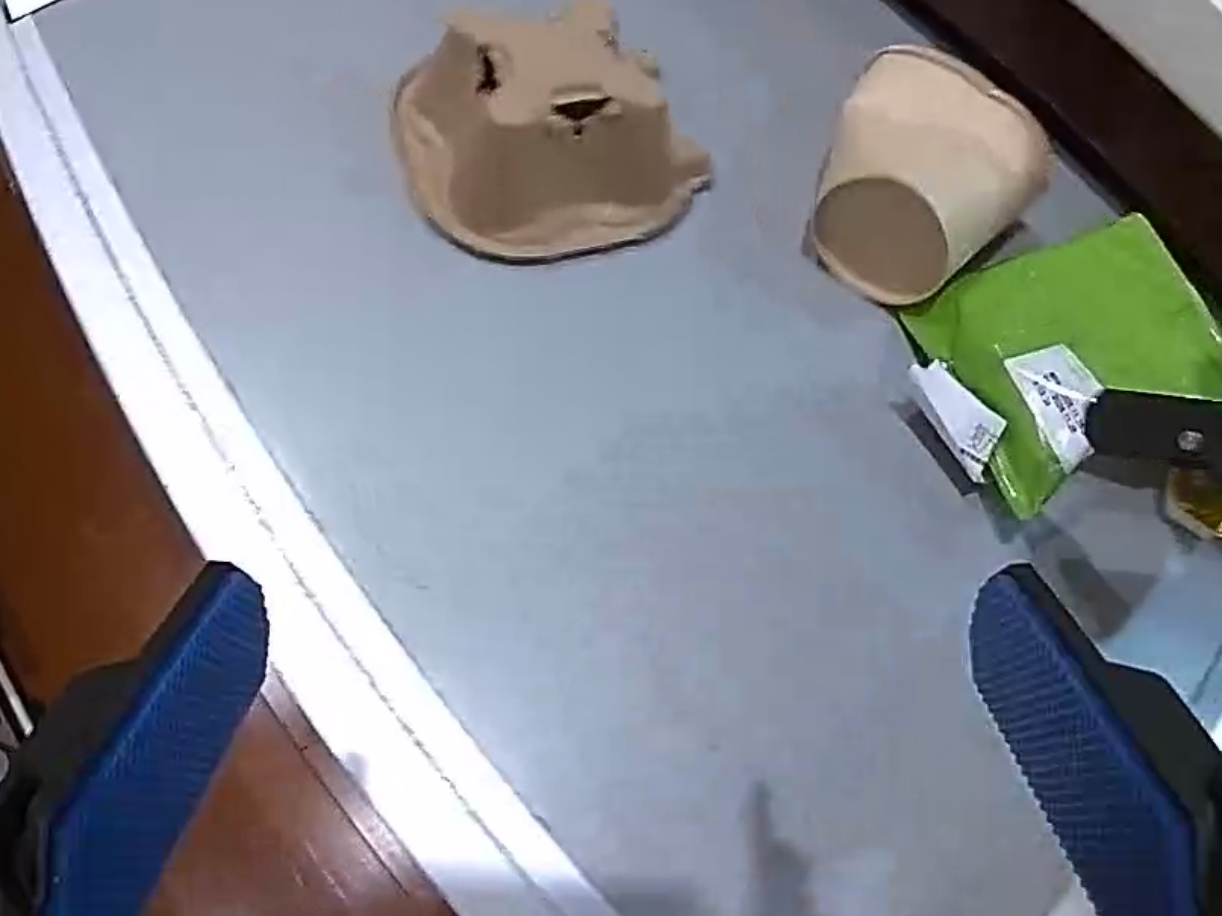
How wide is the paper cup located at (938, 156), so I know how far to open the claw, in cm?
It measures about 6.7 cm.
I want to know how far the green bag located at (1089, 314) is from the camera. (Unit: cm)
The depth is 29.3 cm.
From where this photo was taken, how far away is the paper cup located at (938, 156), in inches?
Somewhere near 11.7 in.
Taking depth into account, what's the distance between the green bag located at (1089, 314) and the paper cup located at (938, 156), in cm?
It's about 7.7 cm.
